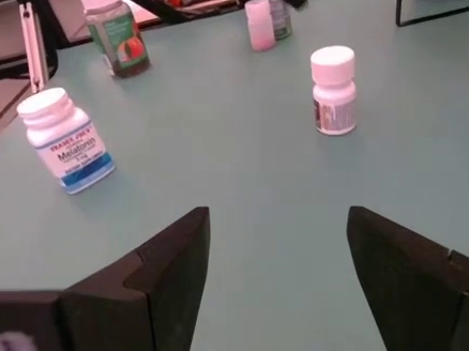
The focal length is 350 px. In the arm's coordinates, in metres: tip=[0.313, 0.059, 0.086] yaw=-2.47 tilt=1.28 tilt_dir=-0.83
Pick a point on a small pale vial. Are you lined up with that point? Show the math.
Small pale vial: at (259, 24)
Where the gripper would land if it went straight down: below the picture
Error right in the picture ≈ -0.003 m
Error up in the picture ≈ 0.398 m
Picture right, in the arm's axes = (cos(yaw), sin(yaw)) = (cos(-2.47), sin(-2.47)) = (-0.783, -0.622)
Picture up, in the arm's axes = (-sin(yaw), cos(yaw)) = (0.622, -0.783)
Move = error right × picture right + error up × picture up = -0.003 × (-0.783, -0.622) + 0.398 × (0.622, -0.783) = (0.250, -0.310) m
Goal = tip + move = (0.313, 0.059) + (0.250, -0.310) = (0.563, -0.251) m
Length of the move = √(0.250² + (-0.310)²) = 0.398 m
Lined up (within 0.02 m)? 0.398 ≥ 0.02, so no
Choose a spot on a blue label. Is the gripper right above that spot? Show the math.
Blue label: at (65, 141)
Where the gripper would land if it went straight down: below the picture
Error right in the picture ≈ -0.172 m
Error up in the picture ≈ 0.160 m
Picture right, in the arm's axes = (cos(yaw), sin(yaw)) = (cos(-2.47), sin(-2.47)) = (-0.783, -0.622)
Picture up, in the arm's axes = (-sin(yaw), cos(yaw)) = (0.622, -0.783)
Move = error right × picture right + error up × picture up = -0.172 × (-0.783, -0.622) + 0.160 × (0.622, -0.783) = (0.234, -0.018) m
Goal = tip + move = (0.313, 0.059) + (0.234, -0.018) = (0.547, 0.041) m
Length of the move = √(0.234² + (-0.018)²) = 0.235 m
Lined up (within 0.02 m)? 0.235 ≥ 0.02, so no
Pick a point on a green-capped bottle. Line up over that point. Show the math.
Green-capped bottle: at (117, 32)
Where the gripper would land if it went straight down: below the picture
Error right in the picture ≈ -0.191 m
Error up in the picture ≈ 0.397 m
Picture right, in the arm's axes = (cos(yaw), sin(yaw)) = (cos(-2.47), sin(-2.47)) = (-0.783, -0.622)
Picture up, in the arm's axes = (-sin(yaw), cos(yaw)) = (0.622, -0.783)
Move = error right × picture right + error up × picture up = -0.191 × (-0.783, -0.622) + 0.397 × (0.622, -0.783) = (0.396, -0.192) m
Goal = tip + move = (0.313, 0.059) + (0.396, -0.192) = (0.709, -0.133) m
Length of the move = √(0.396² + (-0.192)²) = 0.440 m
Already lined up (within 0.02 m)? 0.440 ≥ 0.02, so no
